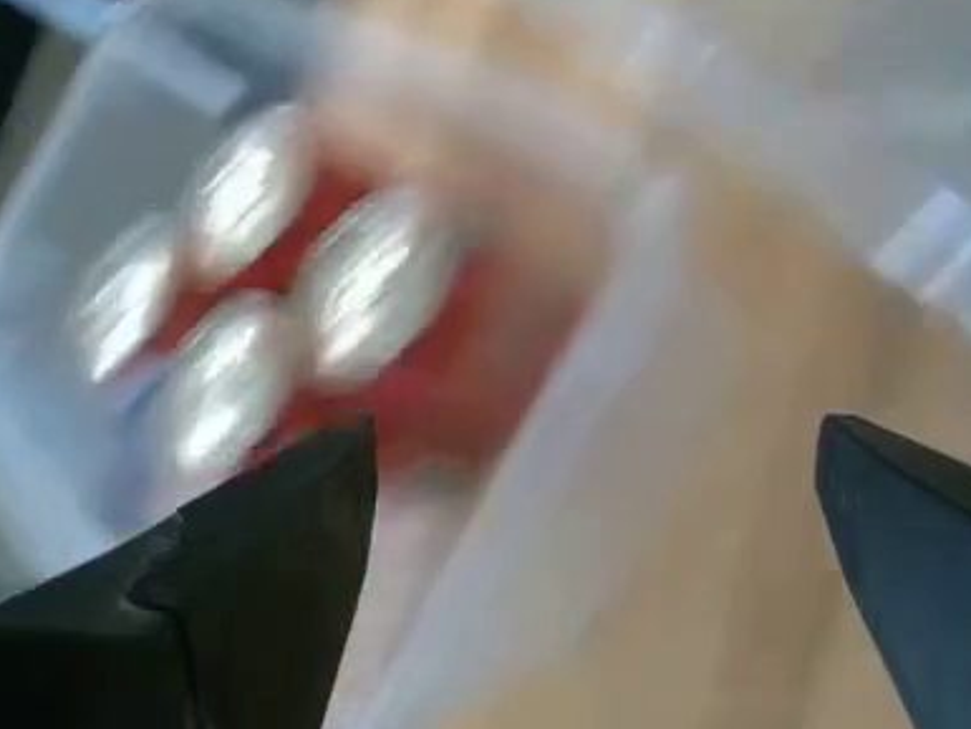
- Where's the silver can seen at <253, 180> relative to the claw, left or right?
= left
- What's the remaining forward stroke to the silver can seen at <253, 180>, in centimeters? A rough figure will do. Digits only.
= 20
